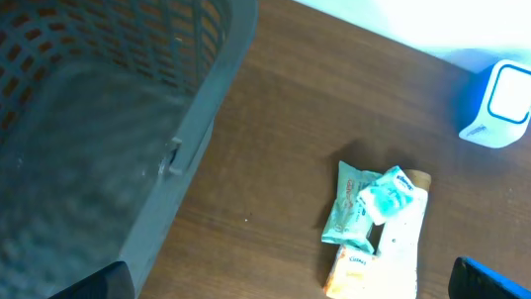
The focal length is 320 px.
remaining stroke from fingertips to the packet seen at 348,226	12in
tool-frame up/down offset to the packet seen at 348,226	9in down
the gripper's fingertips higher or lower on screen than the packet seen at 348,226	lower
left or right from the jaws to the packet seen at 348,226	right
